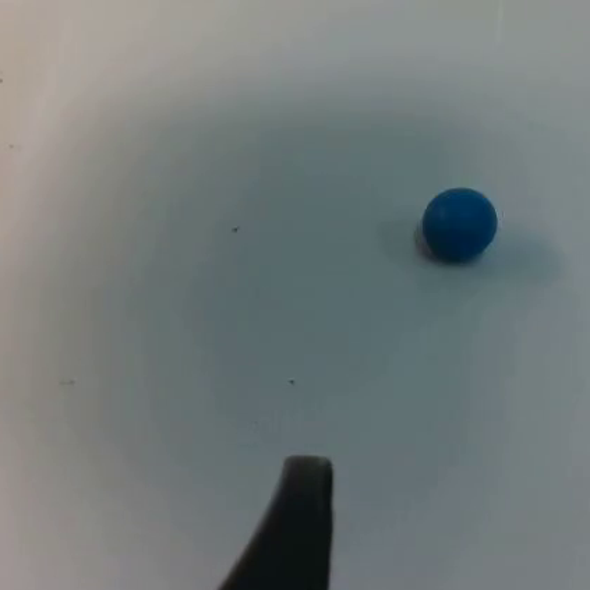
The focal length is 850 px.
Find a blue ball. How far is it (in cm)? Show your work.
Pixel: (458, 229)
Opposite edges: (431, 252), (486, 196)
Size in pixels = sqrt((486 - 431)^2 + (252 - 196)^2) = 78 px
Real size ≈ 4.5 cm
Distance = focal length * real size / size in pixels = 850 * 4.5 / 78 = 49.0 cm
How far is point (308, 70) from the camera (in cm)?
64.4
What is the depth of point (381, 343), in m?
0.476
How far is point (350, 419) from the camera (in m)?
0.443
